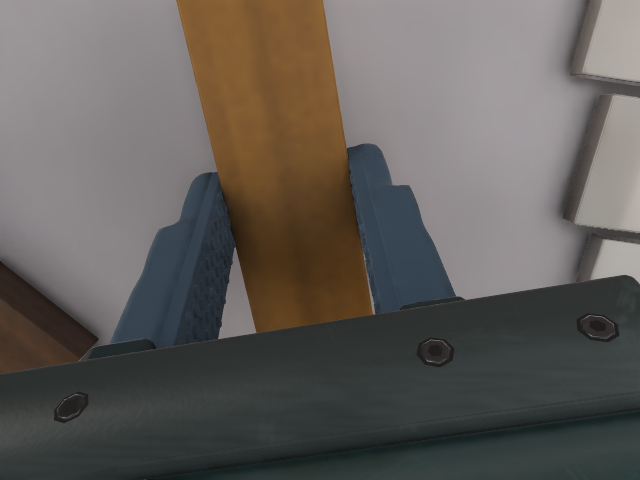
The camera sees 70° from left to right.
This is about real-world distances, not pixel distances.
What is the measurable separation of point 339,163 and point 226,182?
3.5 centimetres

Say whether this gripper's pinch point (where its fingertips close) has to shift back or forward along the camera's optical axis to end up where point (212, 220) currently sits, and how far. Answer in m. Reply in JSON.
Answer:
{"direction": "back", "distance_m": 0.025}

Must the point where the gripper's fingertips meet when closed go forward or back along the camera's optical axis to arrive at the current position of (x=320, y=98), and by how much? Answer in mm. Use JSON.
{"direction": "back", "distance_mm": 20}

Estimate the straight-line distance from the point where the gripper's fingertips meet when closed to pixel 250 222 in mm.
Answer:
20

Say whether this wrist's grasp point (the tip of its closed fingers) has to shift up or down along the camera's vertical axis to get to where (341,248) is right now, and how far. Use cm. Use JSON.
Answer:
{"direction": "down", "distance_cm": 2.1}

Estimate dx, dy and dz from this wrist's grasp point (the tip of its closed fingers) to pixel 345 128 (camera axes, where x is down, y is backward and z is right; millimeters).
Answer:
(-31, -48, 21)

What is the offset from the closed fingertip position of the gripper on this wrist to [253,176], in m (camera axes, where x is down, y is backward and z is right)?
(-0.001, 0.013, -0.010)

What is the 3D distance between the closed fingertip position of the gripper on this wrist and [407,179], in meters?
0.074

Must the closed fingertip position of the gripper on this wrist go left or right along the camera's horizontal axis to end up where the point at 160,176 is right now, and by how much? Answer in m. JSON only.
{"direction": "left", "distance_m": 0.063}

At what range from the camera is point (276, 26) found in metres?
0.126

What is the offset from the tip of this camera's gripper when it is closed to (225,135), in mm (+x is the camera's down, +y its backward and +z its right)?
(-13, 16, -18)

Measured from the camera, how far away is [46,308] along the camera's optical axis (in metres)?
0.220

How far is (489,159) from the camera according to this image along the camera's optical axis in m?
0.202

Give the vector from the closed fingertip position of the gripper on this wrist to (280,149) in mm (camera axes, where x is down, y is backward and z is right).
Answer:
(-9, 16, -2)

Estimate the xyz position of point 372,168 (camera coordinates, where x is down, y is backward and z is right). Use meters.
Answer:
(-0.020, -0.128, 0.015)

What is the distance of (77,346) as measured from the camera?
217 mm

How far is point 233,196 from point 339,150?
3.5 centimetres

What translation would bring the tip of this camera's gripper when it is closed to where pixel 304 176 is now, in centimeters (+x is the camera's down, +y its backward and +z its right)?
(-0.1, 1.4, 0.5)

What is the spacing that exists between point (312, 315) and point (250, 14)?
0.303ft

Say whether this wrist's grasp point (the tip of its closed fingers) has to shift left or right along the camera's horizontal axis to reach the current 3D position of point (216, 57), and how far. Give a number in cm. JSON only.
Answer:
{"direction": "left", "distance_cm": 2.0}
